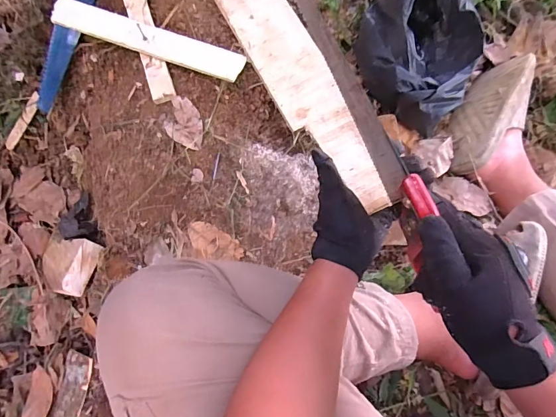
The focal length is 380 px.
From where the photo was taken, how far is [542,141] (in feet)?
2.673

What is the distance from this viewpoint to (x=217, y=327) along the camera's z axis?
39.8 centimetres

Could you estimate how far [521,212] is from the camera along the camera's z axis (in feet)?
2.124

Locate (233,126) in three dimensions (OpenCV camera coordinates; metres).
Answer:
(-0.077, -0.141, 0.661)

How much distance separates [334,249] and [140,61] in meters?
0.503

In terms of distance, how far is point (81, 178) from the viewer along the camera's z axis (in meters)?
0.727

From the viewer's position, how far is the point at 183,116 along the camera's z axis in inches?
25.62

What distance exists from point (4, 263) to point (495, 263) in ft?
2.673

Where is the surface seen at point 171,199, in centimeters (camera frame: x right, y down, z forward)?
(-17.6, -1.3, 61.8)

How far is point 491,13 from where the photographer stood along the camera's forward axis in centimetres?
88.4

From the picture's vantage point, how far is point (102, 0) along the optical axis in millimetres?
737

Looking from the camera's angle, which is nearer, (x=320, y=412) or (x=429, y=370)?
(x=320, y=412)

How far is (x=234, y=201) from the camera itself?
62.3 centimetres

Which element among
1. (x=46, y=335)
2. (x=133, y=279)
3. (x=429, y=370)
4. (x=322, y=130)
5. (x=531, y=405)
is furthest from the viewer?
(x=46, y=335)

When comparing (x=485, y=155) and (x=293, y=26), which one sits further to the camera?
(x=485, y=155)

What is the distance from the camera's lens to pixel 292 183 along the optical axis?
0.627 metres

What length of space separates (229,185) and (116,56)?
0.330 metres

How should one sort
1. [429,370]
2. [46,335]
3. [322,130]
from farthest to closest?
[46,335] → [429,370] → [322,130]

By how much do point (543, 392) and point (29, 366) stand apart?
738 millimetres

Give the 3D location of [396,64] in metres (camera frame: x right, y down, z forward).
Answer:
(0.192, -0.233, 0.640)

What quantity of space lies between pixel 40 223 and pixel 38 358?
0.250 metres

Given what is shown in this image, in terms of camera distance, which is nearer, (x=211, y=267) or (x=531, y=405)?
(x=531, y=405)
